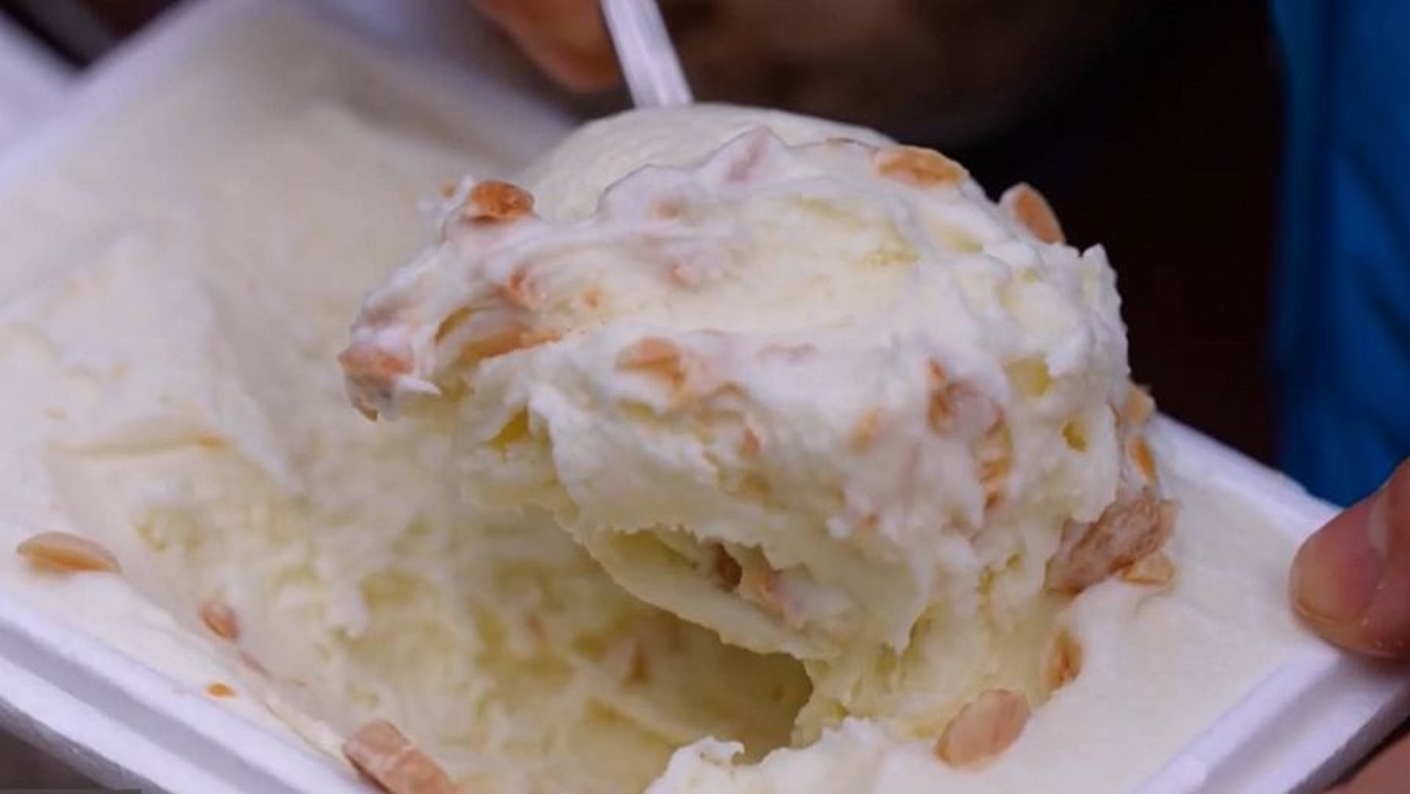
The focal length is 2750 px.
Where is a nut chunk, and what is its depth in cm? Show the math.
Position in the image: (68, 553)
Endpoints: (18, 547), (116, 561)
Apparent span = sqrt((116 - 18)^2 + (561 - 547)^2) = 99 px
Physical span: about 1.0 cm
Depth = focal length * physical span / apparent span = 2750 * 1.0 / 99 = 27.8 cm
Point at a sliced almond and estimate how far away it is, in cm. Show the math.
Position in the image: (1111, 541)
Endpoints: (1047, 581), (1174, 503)
Apparent span = sqrt((1174 - 1047)^2 + (581 - 503)^2) = 149 px
Physical span: about 1.5 cm
Depth = focal length * physical span / apparent span = 2750 * 1.5 / 149 = 27.7 cm
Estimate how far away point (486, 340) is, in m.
0.266
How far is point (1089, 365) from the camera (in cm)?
26.3
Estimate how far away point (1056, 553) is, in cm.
27.2
